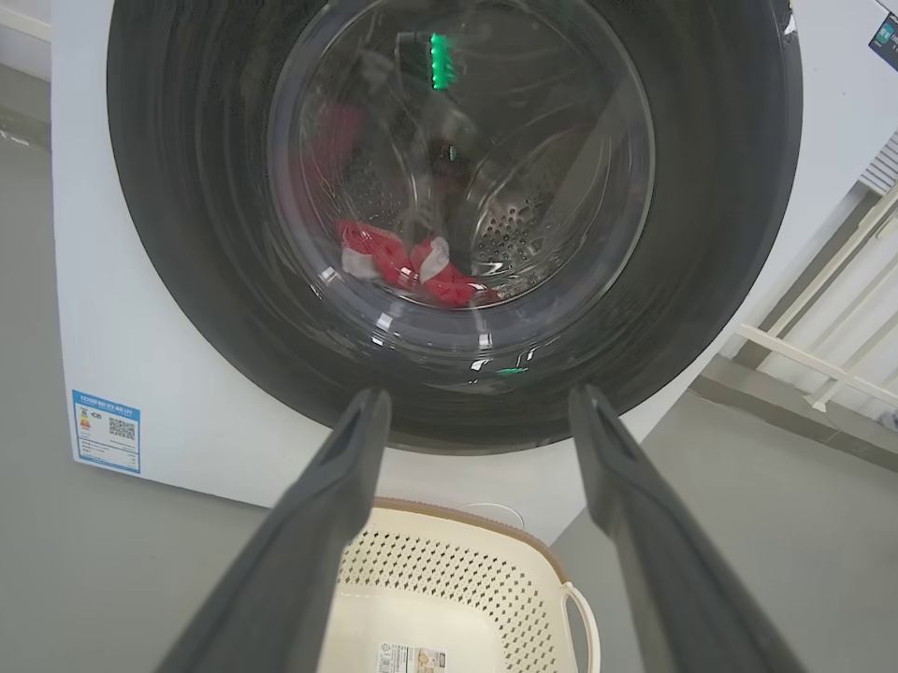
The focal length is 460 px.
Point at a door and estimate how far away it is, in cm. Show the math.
Location: (188, 235)
Edge pixels: (136, 227), (778, 227)
Size in the image = 778 - 136 = 642 px
Physical size ~ 48.4 cm
Depth = focal length * physical size / size in the image = 460 * 48.4 / 642 = 34.7 cm
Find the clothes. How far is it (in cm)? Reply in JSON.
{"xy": [402, 261], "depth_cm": 47.9}
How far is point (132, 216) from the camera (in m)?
0.333
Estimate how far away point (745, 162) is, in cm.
32.0
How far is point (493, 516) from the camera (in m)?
0.566
